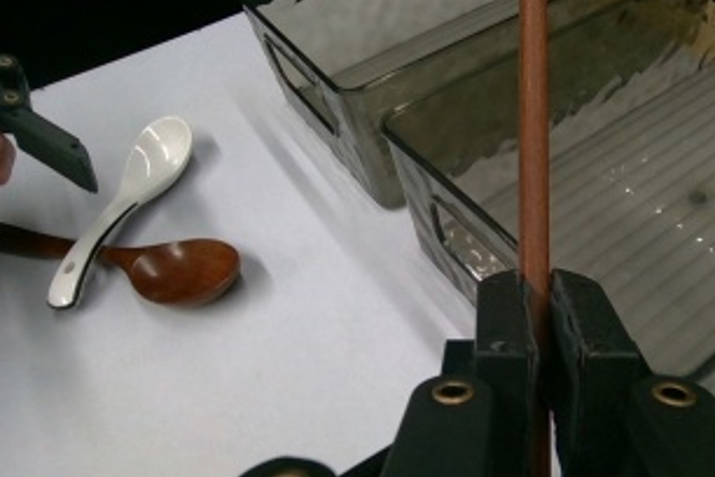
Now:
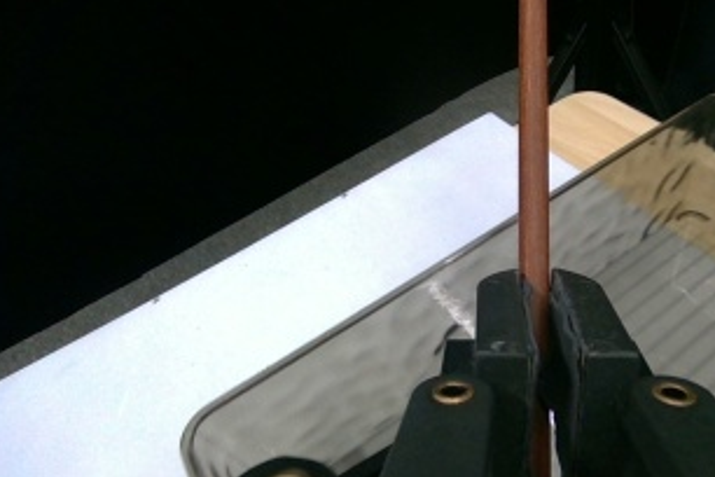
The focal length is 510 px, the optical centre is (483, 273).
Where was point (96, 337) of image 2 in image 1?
[162, 47]
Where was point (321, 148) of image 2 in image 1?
hidden
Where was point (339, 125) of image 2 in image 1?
hidden
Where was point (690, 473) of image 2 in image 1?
on the gripper
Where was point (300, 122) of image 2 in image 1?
hidden
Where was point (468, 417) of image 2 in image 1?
on the gripper
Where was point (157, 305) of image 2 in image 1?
[202, 32]
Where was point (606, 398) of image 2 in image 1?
on the gripper
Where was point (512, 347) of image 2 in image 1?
on the gripper
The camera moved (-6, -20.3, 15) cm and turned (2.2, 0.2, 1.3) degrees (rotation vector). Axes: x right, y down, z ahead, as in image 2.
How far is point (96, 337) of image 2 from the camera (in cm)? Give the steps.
Match in image 1: (162, 47)
Lens distortion: small
Without the rotation = (162, 47) rotated by (-2.2, -0.2, -1.3) degrees = (160, 77)
Shift in y = 77 - 337 = -260 px
Pixels from centre = 77 - 273 = -196 px
Depth = (focal length × move down - pixels from centre × move ahead) / shift = (510 × (-20.3) - (-196) × 15) / (-260) = (-10353 - (-2940)) / (-260) = -7413 / (-260) = 28.5 cm
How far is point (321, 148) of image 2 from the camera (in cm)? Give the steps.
Match in image 1: hidden, so can't triangulate
Depth ≈ 108.3 cm
